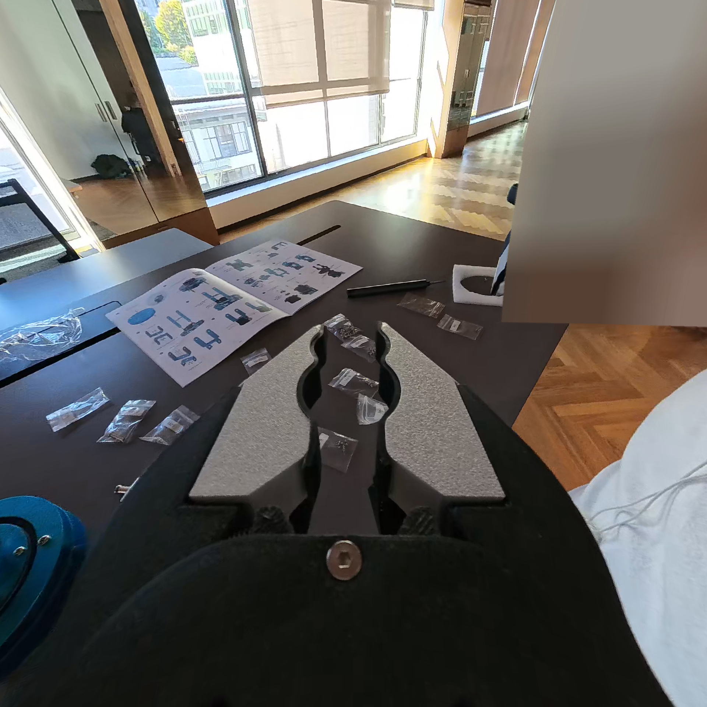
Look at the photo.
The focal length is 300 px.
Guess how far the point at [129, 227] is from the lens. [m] Somewhere near 2.474 meters.
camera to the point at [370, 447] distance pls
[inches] Looks like 13.3 inches.
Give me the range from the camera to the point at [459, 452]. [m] Depth: 0.073 meters.
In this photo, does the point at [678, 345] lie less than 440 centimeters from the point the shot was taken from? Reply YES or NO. YES
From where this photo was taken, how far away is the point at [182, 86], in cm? Approximately 285.8 centimeters.
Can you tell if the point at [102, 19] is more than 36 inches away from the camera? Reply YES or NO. YES
